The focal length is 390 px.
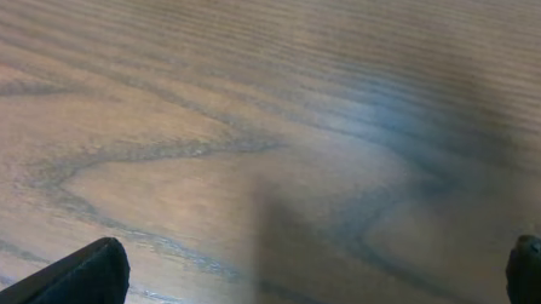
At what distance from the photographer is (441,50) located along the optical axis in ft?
0.686

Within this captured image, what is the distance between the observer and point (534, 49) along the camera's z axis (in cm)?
20.7

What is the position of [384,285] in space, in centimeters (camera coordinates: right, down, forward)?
(4.9, 5.7, 16.9)

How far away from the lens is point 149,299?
0.569 feet

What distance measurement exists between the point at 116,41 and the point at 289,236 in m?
0.141

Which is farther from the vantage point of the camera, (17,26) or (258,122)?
(17,26)

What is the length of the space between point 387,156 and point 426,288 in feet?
0.202

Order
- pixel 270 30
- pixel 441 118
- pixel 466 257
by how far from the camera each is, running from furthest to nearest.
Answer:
1. pixel 270 30
2. pixel 441 118
3. pixel 466 257

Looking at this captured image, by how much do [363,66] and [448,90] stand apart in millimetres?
47

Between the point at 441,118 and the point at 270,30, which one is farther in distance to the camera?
the point at 270,30

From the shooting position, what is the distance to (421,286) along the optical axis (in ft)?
0.550

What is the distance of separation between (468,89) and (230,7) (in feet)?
0.465

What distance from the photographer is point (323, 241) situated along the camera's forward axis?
0.580 feet

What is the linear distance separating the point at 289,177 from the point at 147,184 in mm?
66

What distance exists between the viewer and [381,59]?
0.685 feet

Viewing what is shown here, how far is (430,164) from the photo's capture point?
18.6 cm

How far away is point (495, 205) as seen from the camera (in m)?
0.178

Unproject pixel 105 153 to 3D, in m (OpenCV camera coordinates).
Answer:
(-0.078, 0.000, 0.198)

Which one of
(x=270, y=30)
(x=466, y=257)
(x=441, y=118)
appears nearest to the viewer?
(x=466, y=257)

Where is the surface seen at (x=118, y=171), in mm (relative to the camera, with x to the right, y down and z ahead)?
(-71, 9, 194)

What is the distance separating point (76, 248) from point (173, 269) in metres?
0.043

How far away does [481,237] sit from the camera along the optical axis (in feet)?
0.567
